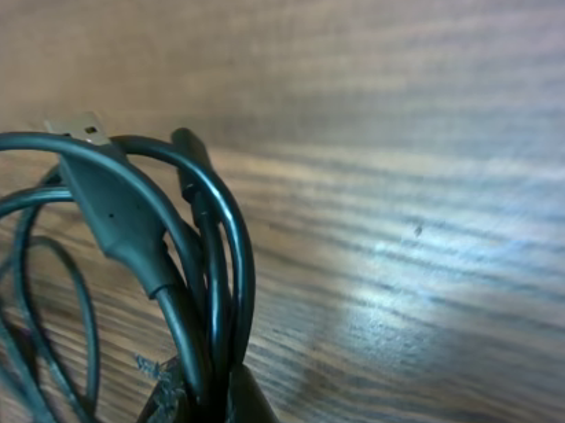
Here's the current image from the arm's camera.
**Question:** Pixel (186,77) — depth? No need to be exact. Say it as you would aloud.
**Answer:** one hundred eighty-nine millimetres

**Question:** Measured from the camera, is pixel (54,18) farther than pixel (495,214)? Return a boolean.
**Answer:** true

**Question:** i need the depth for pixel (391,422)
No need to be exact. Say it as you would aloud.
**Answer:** one hundred thirty-five millimetres

